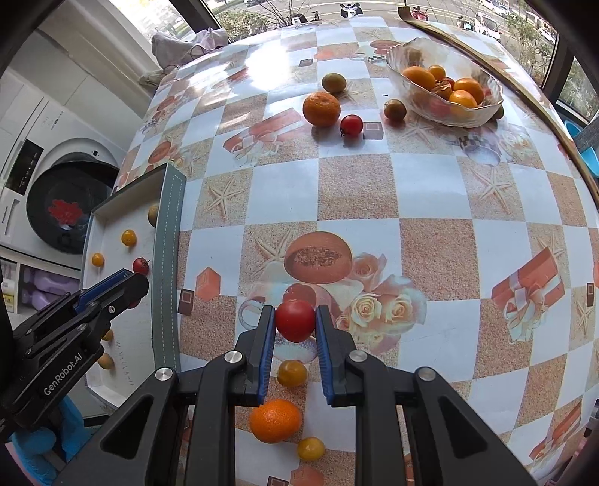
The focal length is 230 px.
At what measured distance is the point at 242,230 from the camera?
20.3 centimetres

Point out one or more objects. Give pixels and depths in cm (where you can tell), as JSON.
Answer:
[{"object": "washing machine", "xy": [60, 209]}, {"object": "red tomato", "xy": [351, 124], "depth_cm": 17.7}, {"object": "checkered table", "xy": [412, 187], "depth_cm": 16.5}]

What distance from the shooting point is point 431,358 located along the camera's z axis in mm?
132

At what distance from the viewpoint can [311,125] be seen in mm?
210

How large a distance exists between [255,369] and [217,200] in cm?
19.0

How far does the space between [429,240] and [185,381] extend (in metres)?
0.175

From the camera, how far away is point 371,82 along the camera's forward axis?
0.203m

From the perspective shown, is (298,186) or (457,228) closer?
(457,228)

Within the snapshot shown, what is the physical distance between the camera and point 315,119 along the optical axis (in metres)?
0.189

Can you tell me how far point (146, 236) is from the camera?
0.243 metres

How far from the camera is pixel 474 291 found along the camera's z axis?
132mm

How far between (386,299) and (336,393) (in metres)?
0.107

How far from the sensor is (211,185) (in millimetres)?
230

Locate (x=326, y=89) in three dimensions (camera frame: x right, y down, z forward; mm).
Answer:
(37, -187, 207)

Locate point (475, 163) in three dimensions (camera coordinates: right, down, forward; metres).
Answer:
(0.167, -0.085, 0.150)

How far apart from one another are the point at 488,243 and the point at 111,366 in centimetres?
45.0

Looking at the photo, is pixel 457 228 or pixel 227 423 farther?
pixel 457 228

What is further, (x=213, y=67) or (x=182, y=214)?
(x=213, y=67)
